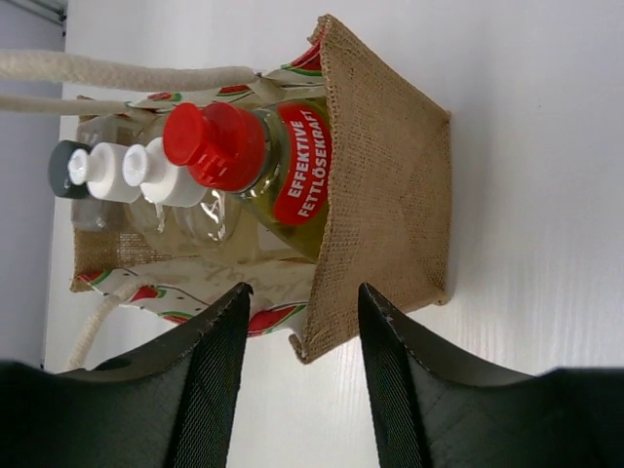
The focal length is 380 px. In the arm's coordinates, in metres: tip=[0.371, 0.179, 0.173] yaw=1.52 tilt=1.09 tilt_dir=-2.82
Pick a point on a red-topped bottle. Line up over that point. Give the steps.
Red-topped bottle: at (219, 146)
Spot straight below the gripper: (303, 288)
Gap right in the image ≈ 0.000 m
Gap up in the image ≈ 0.045 m
Image right, in the arm's axes = (cos(yaw), sin(yaw)) = (cos(1.52), sin(1.52)) = (0.051, 0.999)
Image up, in the arm's axes = (-sin(yaw), cos(yaw)) = (-0.999, 0.051)
Move = gap right × image right + gap up × image up = 0.000 × (0.051, 0.999) + 0.045 × (-0.999, 0.051) = (-0.045, 0.002) m
Goal = tip + move = (0.371, 0.179) + (-0.045, 0.002) = (0.326, 0.181) m
Length of the move = √((-0.045)² + 0.002²) = 0.045 m
Lined up before the move (within 0.02 m)? 0.045 ≥ 0.02, so no
